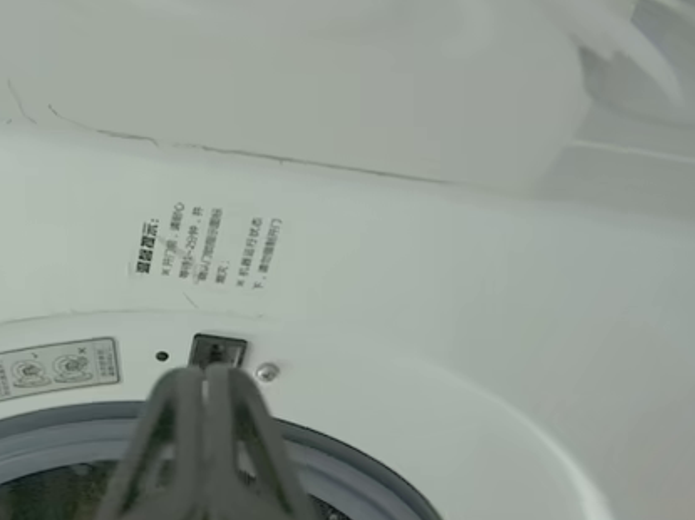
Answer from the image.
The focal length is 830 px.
### how far away is the surface at <247, 44> from the camera in this shot
Report lengths in cm.
about 36.6 cm

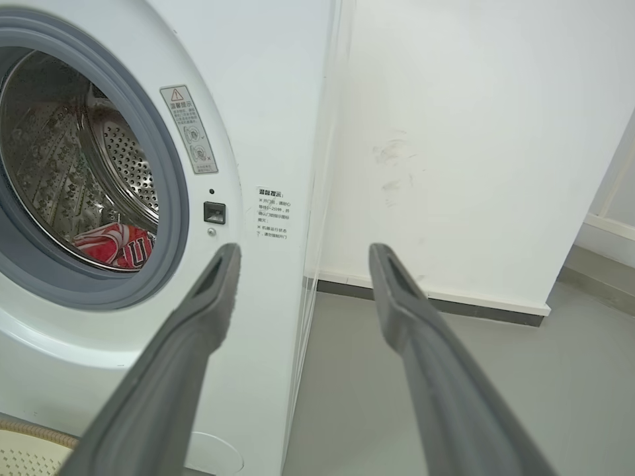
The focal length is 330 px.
### how far away is the surface at <531, 27> from the camera in this shot
Report lengths in cm.
about 72.1 cm

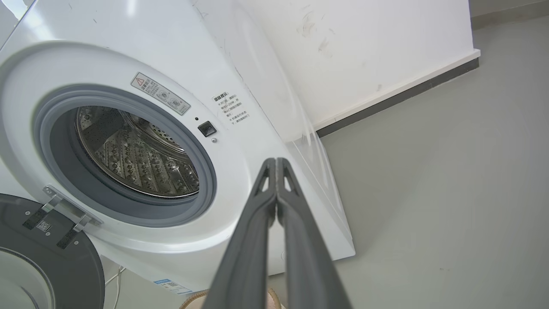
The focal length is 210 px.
### how far away is the surface at <463, 51> from the camera in this shot
Report lengths in cm.
about 78.7 cm

